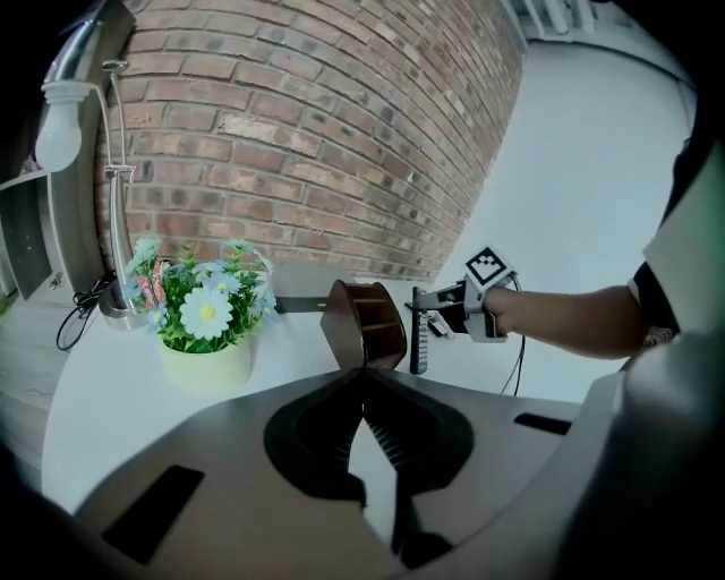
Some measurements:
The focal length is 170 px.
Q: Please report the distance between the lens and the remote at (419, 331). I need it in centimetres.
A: approx. 33.4 centimetres
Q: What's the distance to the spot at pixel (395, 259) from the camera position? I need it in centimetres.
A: approx. 71.5 centimetres
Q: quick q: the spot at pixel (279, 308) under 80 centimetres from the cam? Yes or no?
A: yes
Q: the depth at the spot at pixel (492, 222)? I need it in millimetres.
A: approx. 732 millimetres
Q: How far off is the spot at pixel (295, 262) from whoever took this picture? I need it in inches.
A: approx. 18.5 inches
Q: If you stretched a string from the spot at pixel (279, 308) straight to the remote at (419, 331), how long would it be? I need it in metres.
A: approx. 0.294 metres
